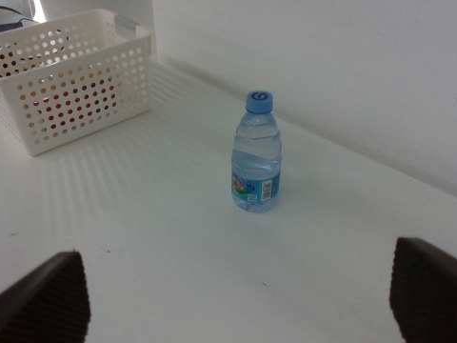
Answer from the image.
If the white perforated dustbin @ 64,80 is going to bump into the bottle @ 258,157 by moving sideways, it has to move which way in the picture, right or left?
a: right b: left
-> a
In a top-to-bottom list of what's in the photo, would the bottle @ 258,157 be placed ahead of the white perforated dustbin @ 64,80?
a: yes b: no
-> b
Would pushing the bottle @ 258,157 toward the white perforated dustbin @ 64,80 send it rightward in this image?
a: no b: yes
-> a
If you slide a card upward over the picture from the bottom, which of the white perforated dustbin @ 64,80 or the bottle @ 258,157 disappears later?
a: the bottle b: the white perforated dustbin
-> b
